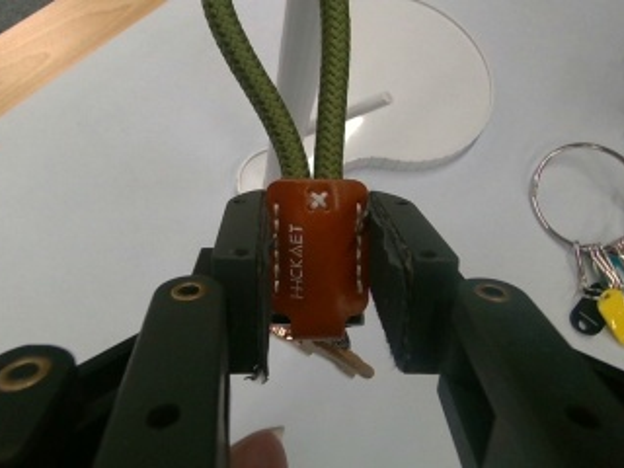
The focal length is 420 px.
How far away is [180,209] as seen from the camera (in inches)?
11.55

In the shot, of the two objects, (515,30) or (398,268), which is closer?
(398,268)

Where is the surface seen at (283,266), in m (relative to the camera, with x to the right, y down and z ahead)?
(-0.006, 0.007, 0.095)

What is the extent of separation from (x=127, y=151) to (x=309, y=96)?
0.170 meters

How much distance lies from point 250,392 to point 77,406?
217mm

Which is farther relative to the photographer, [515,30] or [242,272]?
[515,30]

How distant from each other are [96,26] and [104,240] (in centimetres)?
20.6

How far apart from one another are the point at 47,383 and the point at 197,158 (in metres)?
0.268

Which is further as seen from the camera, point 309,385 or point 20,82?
point 20,82

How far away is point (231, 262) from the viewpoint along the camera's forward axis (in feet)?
0.246

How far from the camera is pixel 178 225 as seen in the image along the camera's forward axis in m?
0.290

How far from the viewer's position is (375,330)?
29.1 centimetres

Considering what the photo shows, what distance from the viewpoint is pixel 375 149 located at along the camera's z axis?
321 millimetres

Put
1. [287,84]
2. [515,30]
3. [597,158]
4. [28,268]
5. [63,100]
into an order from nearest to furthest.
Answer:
[287,84]
[28,268]
[63,100]
[597,158]
[515,30]

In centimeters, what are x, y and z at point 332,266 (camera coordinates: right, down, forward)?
(0.4, 0.7, 9.5)

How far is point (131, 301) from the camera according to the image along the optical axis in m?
0.268

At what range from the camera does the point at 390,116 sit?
333 millimetres

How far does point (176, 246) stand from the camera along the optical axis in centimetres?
28.5

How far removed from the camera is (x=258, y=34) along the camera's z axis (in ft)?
1.157

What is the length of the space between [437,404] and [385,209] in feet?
0.756

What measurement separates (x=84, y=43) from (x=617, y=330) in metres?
0.473

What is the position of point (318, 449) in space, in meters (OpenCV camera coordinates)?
(0.004, 0.133, 0.261)

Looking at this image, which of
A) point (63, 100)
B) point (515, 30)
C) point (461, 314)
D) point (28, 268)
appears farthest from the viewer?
point (515, 30)
